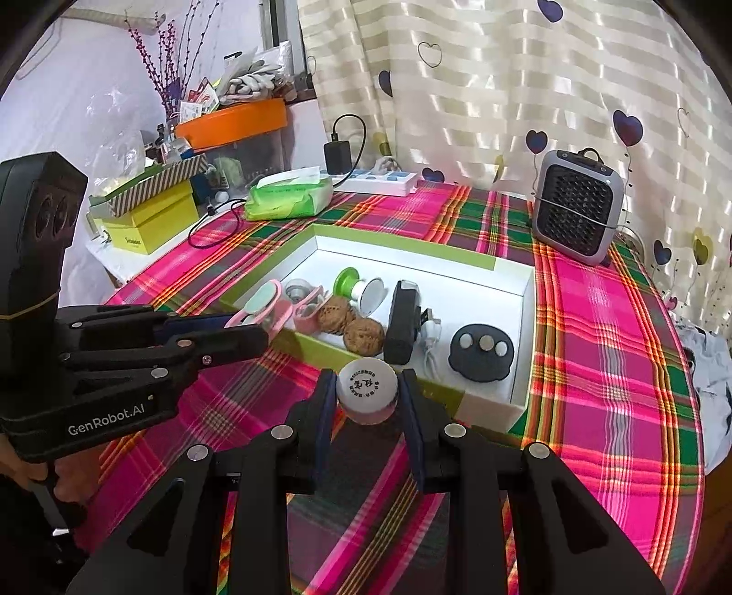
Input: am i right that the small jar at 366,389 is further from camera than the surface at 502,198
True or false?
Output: false
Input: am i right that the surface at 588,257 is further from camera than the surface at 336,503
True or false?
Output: true
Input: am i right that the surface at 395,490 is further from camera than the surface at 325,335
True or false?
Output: false
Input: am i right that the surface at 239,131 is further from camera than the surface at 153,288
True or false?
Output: true
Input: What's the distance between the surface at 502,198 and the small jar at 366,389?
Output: approximately 49.1 centimeters
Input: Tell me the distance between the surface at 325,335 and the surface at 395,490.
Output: approximately 13.3 centimeters
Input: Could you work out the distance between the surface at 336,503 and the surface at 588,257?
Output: approximately 37.5 centimeters
